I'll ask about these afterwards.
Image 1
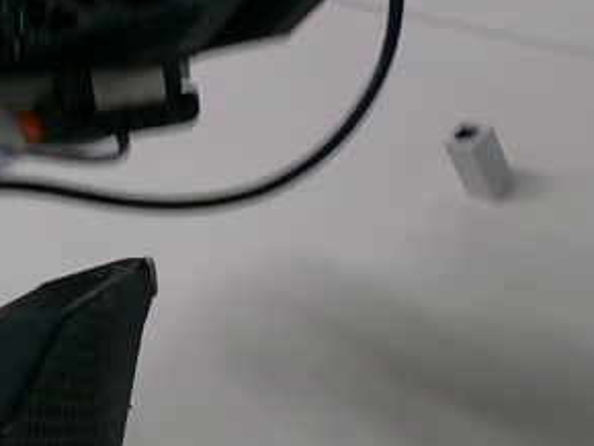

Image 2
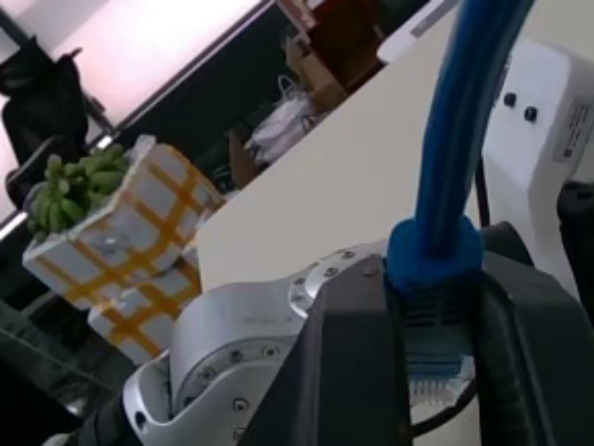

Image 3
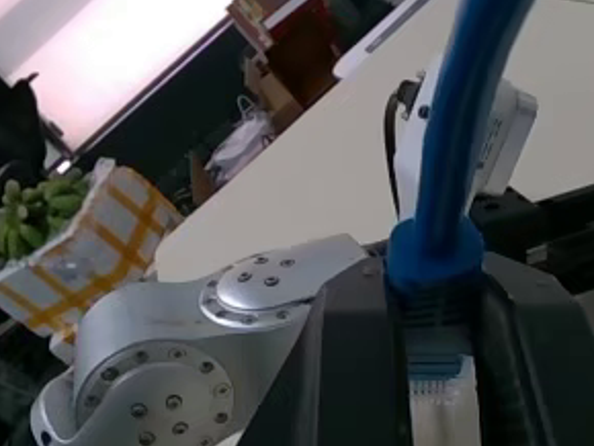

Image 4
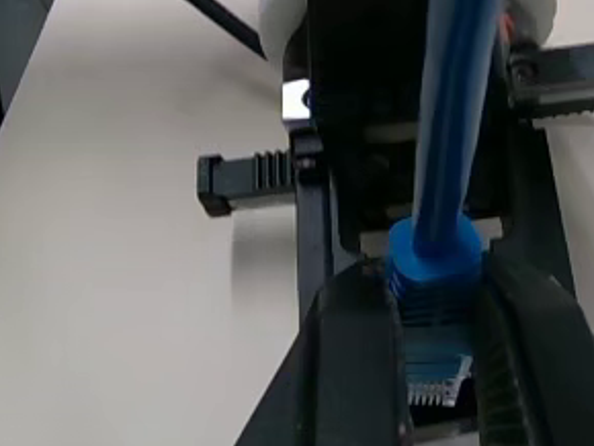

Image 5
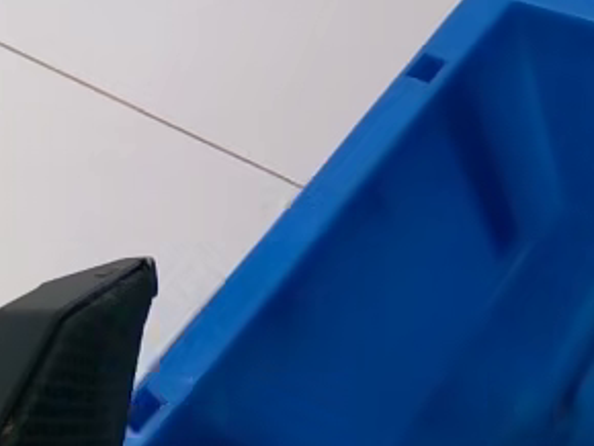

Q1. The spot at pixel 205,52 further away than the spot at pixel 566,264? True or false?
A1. True

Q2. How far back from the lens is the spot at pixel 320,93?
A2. Approx. 307 millimetres

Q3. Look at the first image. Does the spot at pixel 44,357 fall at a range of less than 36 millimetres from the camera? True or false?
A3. False

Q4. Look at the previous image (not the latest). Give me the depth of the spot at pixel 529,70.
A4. Approx. 152 millimetres

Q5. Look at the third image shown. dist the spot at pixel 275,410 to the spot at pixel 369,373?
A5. Approx. 9 millimetres

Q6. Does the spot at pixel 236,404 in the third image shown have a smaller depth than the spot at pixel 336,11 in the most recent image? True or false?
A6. True

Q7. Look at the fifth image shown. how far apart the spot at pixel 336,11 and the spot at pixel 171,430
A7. Approx. 223 millimetres

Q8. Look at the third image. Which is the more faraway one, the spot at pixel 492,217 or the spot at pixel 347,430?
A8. The spot at pixel 492,217

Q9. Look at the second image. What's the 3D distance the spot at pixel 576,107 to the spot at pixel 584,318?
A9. Approx. 195 millimetres

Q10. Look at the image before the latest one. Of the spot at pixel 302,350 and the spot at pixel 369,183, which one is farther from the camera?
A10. The spot at pixel 369,183

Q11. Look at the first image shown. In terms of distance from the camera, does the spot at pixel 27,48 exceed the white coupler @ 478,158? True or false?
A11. False

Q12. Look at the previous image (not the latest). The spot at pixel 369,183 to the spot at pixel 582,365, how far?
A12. Approx. 79 millimetres

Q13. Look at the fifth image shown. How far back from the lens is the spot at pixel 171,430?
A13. Approx. 149 millimetres

